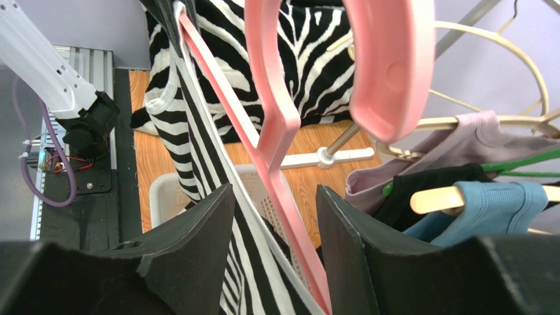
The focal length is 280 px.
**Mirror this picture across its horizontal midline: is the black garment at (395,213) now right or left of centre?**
right

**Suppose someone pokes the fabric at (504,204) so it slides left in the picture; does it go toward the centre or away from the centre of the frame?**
toward the centre

